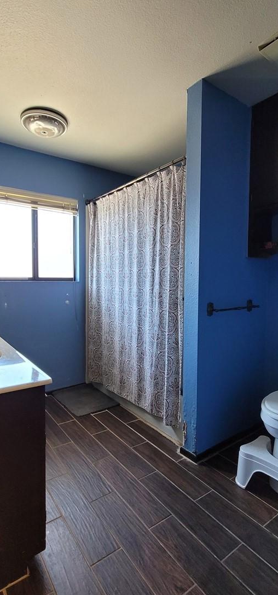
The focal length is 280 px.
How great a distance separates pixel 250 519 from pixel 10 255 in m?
2.63

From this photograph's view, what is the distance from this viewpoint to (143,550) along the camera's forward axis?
1241 millimetres

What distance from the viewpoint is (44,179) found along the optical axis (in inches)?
107

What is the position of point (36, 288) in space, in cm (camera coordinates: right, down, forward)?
(-102, -9, 275)

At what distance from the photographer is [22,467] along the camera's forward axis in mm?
1116

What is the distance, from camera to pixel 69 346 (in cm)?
300

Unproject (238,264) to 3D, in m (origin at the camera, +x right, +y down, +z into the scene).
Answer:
(0.72, -0.24, 2.02)

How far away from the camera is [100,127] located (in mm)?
2220

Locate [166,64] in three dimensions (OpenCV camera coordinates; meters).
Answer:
(0.15, -1.32, 1.55)

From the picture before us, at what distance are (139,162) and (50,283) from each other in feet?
5.23

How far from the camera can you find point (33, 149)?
2578 millimetres

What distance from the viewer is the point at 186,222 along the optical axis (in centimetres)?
182

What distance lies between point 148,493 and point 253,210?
197 centimetres

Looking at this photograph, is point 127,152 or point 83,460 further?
point 127,152

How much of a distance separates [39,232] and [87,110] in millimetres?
1237

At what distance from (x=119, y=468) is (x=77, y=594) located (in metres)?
0.72

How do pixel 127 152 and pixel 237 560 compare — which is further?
pixel 127 152

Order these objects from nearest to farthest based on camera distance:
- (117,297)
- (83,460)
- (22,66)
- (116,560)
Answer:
(116,560), (22,66), (83,460), (117,297)

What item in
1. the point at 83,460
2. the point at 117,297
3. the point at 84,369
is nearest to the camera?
the point at 83,460

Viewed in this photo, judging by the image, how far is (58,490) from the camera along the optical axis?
1589 millimetres

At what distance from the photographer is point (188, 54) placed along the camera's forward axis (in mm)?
1492

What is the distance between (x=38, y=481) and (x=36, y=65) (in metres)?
2.12
